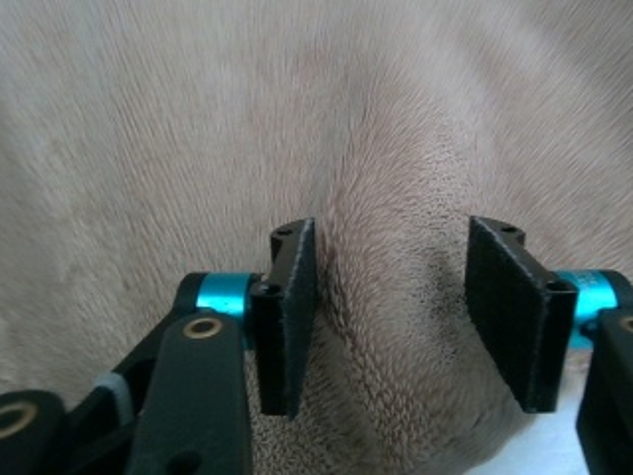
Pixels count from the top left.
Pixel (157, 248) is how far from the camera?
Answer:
roughly 13.1 cm
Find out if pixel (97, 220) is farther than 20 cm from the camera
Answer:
nope
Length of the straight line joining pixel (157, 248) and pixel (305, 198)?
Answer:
roughly 4.7 cm
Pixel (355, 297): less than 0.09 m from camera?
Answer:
nope
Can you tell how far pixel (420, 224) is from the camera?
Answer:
roughly 13.1 cm
